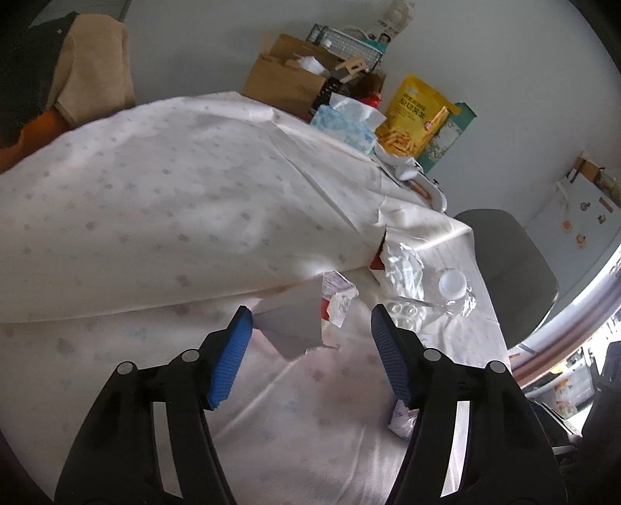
Compute the norm of the vector from the point at column 134, row 340 to the point at column 399, row 390. Measure in cm. Leave out the unit.
Answer:
12.4
In this picture, how far from the camera is the point at column 172, row 274? Measure in cm. Leave out the unit.
Answer:
12.6
Can you measure the point at column 407, row 87 to the point at column 172, row 274? Measure in cm. Leave out the unit.
Answer:
80.1
Is the camera more than 7 centimeters away from the point at column 195, row 257? (Y/N)
Answer:
Y
Estimate how far from the lens the point at column 359, row 321 is. Measure in cm. Leave out the unit.
Answer:
17.8
